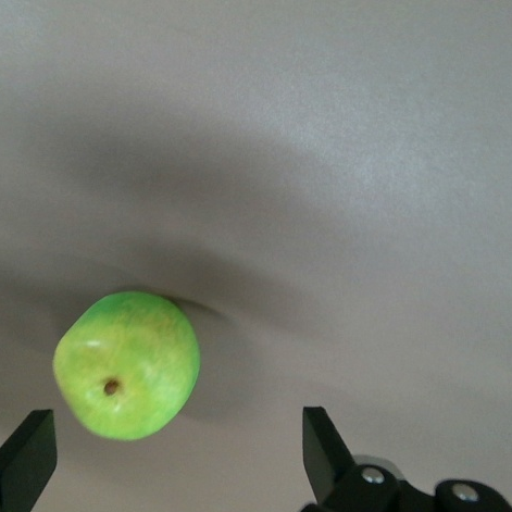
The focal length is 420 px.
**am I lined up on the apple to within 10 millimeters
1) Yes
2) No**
2

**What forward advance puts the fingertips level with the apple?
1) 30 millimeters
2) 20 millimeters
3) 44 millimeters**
3

